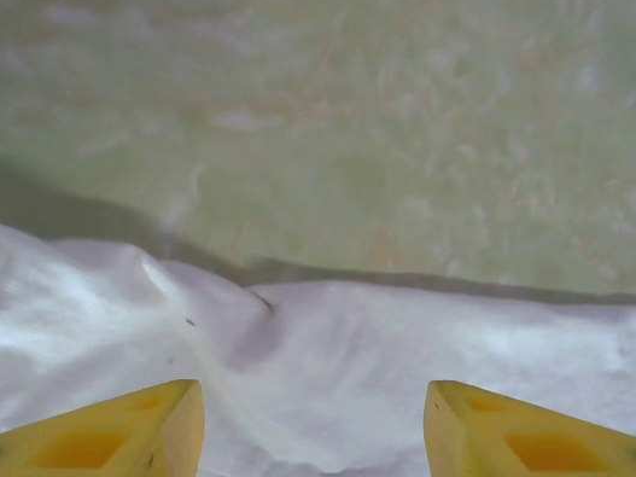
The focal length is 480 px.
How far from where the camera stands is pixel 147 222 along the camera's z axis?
0.18 metres

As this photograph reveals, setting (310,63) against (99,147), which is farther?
(310,63)

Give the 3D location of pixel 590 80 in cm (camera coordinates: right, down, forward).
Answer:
(17.9, -10.4, 30.9)

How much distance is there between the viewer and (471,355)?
263 millimetres

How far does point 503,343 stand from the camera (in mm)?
275

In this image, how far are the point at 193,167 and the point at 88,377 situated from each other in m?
0.09

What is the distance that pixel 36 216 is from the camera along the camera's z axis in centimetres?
16.1

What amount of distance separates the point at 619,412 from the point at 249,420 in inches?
10.85

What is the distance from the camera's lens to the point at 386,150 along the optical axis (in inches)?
9.13

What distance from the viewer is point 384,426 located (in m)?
0.24

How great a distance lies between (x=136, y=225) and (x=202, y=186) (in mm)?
29

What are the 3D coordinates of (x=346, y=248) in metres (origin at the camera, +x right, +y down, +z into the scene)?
(0.013, 0.004, 0.223)

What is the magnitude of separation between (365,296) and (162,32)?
14.4cm

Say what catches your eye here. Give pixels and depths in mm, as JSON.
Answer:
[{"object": "white cloth", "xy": [321, 383], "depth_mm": 218}]

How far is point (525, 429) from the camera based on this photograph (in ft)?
0.23

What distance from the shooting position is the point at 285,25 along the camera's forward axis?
0.668 ft

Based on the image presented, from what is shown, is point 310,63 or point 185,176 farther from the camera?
point 310,63

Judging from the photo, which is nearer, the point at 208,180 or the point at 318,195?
the point at 208,180
